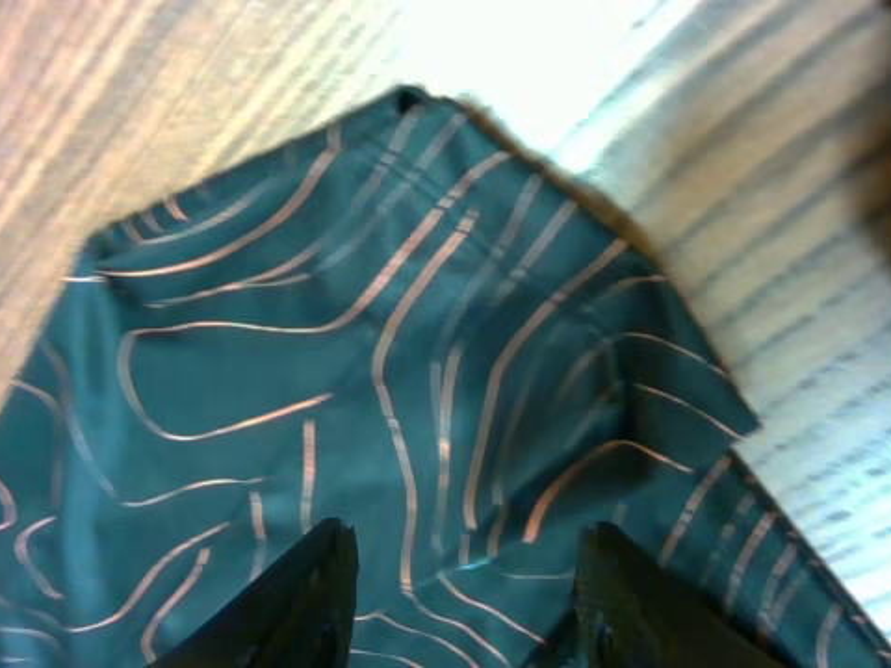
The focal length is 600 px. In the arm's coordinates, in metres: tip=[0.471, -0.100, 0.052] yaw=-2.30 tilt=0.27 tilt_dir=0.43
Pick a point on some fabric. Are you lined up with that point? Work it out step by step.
Fabric: pixel (364, 342)
Spot straight below the gripper: (519, 408)
Error right in the picture ~ -0.040 m
Error up in the picture ~ 0.012 m
Picture right, in the arm's axes = (cos(yaw), sin(yaw)) = (cos(-2.30), sin(-2.30)) = (-0.666, -0.746)
Picture up, in the arm's axes = (-sin(yaw), cos(yaw)) = (0.746, -0.666)
Move = error right * picture right + error up * picture up = -0.040 * (-0.666, -0.746) + 0.012 * (0.746, -0.666) = (0.036, 0.022) m
New position = tip + move = (0.471, -0.100) + (0.036, 0.022) = (0.507, -0.078) m
Distance to move = sqrt(0.036**2 + 0.022**2) = 0.042 m
Lined up (within 0.02 m)? 0.042 >= 0.02, so no
